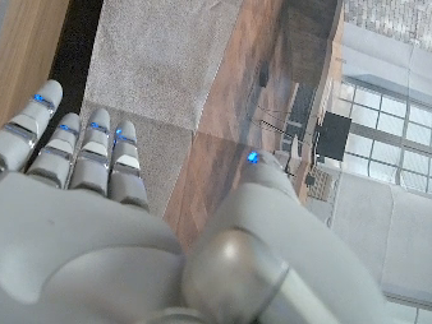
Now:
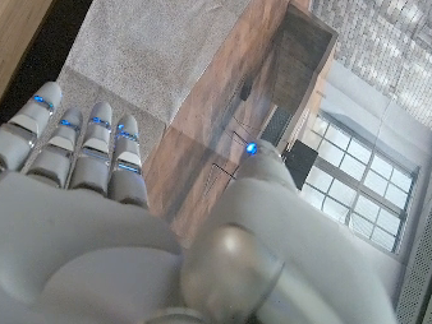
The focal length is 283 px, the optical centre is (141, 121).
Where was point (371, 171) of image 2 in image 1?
[411, 123]
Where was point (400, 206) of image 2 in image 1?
out of view
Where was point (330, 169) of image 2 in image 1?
[367, 132]
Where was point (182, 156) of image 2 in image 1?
[215, 158]
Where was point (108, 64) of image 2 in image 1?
[124, 87]
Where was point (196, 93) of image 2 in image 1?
[215, 93]
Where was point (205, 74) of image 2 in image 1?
[219, 72]
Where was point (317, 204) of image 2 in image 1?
[363, 171]
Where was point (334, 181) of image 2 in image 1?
[374, 143]
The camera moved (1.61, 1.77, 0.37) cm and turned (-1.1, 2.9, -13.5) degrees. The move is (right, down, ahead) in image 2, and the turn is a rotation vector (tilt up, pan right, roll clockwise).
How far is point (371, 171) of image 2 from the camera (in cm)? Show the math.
Match in image 1: (411, 123)
Lens distortion: small
Corrected for the turn = (411, 123) rotated by (1.1, -2.9, 13.5) degrees = (378, 176)
Parallax in x = 378 - 371 = 7 px, too small to triangulate
Estimated depth ≈ 57.3 cm
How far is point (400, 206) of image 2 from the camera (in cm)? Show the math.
Match in image 1: out of view, so can't triangulate
Estimated depth ≈ 59.0 cm
